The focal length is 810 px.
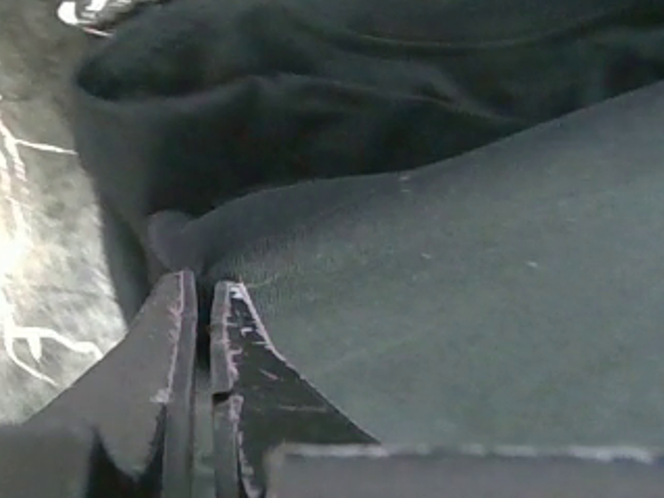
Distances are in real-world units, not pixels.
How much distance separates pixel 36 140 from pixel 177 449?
0.18 metres

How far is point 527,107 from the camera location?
0.877 ft

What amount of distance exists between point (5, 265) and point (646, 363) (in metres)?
0.19

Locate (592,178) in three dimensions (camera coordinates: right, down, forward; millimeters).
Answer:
(64, -18, 212)

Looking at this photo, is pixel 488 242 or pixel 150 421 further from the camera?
pixel 488 242

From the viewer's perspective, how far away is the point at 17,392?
25.9cm

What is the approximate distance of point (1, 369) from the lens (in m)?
0.26

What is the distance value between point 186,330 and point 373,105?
15.3 centimetres

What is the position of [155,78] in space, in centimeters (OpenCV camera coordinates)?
(-5.2, -5.0, 23.3)

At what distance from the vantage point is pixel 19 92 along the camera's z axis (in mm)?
230

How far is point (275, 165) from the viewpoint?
0.796 ft

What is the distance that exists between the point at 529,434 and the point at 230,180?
11.3cm

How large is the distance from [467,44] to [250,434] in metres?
0.21

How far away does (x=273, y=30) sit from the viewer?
23.9 cm

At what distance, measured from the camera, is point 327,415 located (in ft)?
0.28

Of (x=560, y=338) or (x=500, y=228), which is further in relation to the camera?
(x=560, y=338)

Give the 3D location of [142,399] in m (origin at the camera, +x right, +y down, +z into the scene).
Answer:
(-0.021, 0.016, 0.087)

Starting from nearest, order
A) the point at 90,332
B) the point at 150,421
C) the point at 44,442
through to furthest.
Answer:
the point at 44,442
the point at 150,421
the point at 90,332

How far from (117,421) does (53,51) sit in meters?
0.18

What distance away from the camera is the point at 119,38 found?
0.23 meters

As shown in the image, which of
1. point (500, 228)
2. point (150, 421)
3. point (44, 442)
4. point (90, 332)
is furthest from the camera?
point (90, 332)

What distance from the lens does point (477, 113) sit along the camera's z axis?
261 mm

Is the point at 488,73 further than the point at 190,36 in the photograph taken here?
Yes
